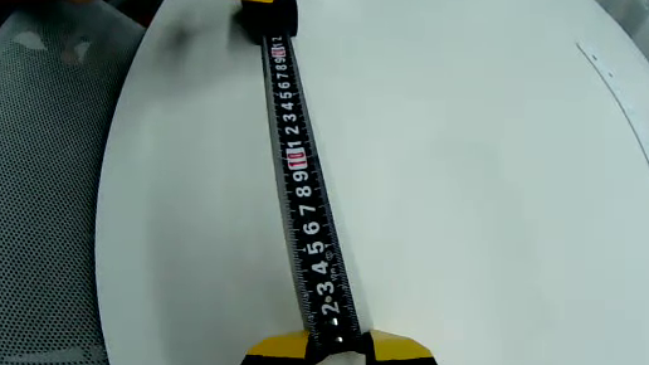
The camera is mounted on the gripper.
Would the tape measure @ [316, 256] make it through a 1 centimetre-wide passage? Write 1 for yes and 0 for no. Answer: 0
How far does the camera sit from the tape measure @ [316, 256] in cm? Answer: approx. 12.9 centimetres
